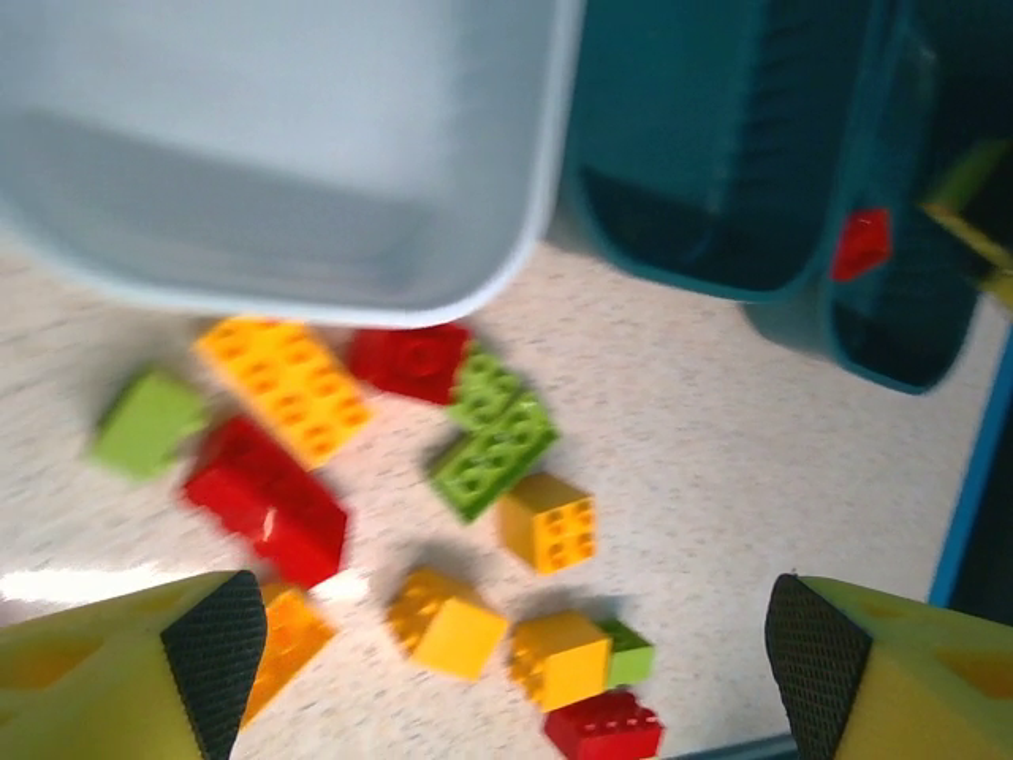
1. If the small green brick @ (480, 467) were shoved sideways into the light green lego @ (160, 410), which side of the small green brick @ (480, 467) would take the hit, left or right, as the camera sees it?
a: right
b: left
b: left
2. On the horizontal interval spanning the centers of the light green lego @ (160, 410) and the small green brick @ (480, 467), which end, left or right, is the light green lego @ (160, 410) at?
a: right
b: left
b: left
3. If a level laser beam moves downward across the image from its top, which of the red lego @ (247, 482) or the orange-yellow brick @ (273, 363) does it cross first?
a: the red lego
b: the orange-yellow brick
b: the orange-yellow brick
